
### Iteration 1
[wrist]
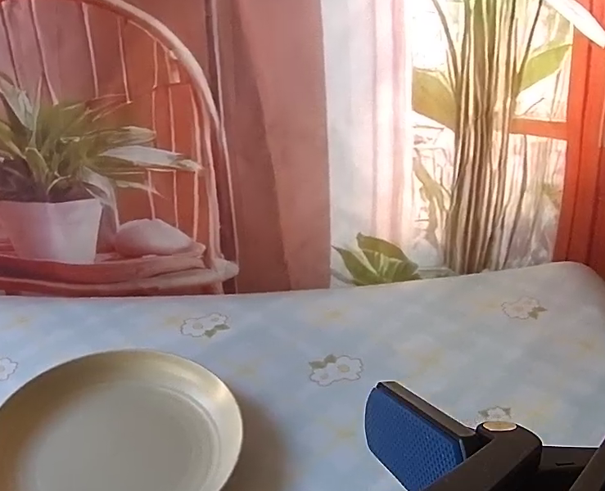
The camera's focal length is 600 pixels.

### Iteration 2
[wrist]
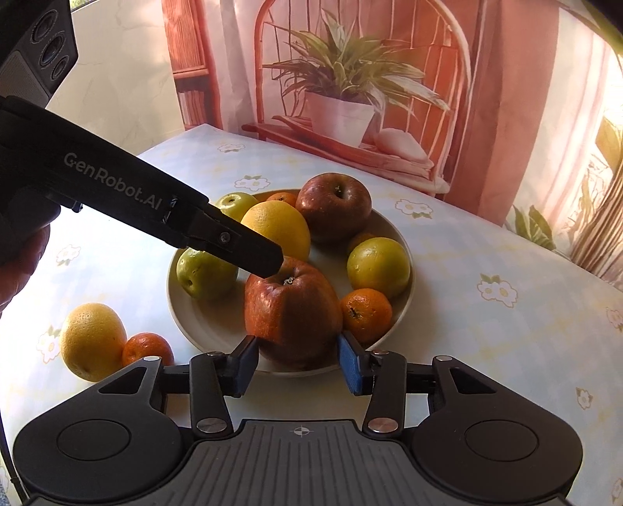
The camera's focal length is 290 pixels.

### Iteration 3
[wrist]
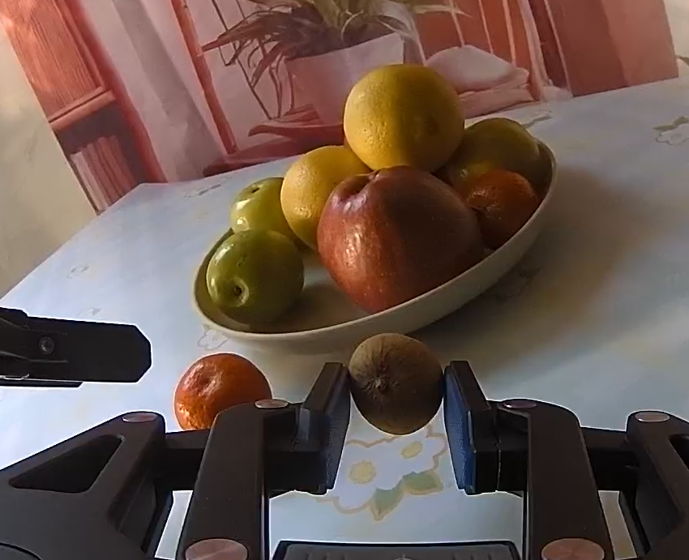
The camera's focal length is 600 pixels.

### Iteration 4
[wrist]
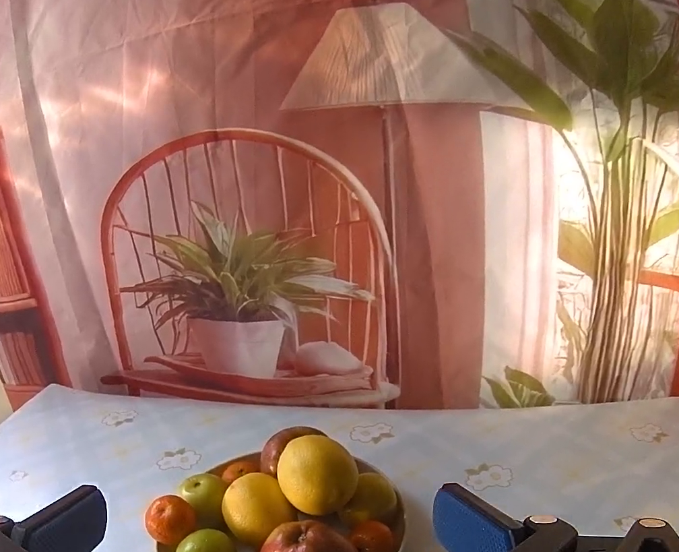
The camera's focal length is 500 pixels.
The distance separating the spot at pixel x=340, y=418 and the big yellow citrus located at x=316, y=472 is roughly 22.1 cm.
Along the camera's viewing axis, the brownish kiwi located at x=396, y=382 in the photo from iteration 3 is 13.0 cm out.
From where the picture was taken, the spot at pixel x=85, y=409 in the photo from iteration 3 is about 30.5 cm away.
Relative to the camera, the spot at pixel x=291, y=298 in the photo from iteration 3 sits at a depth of 28.8 cm.
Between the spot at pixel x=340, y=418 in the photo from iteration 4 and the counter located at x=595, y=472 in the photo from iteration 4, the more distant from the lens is the spot at pixel x=340, y=418 in the photo from iteration 4.
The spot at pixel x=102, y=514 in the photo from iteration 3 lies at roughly 6.5 cm from the camera.
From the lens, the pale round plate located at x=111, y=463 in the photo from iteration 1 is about 41.3 cm away.
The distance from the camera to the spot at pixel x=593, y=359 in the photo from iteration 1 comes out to 49.7 cm.
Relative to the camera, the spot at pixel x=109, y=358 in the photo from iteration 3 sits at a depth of 17.7 cm.
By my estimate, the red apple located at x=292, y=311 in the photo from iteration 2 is 12.8 cm from the camera.
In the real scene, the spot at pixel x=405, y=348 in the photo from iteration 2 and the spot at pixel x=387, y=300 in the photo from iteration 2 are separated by 4.3 cm, point to point.
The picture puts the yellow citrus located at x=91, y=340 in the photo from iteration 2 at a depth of 15.5 cm.
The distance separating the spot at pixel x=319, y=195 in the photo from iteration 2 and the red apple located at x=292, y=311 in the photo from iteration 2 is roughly 12.8 cm.
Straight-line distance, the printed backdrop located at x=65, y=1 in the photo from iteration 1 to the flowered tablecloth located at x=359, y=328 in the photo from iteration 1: 42.6 cm.
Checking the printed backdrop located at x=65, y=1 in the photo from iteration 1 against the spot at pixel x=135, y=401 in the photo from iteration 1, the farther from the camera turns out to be the printed backdrop located at x=65, y=1 in the photo from iteration 1.
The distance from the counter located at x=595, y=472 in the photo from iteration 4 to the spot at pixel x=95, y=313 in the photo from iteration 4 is 69.8 cm.
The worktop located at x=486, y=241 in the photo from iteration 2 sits 27.4 cm from the camera.
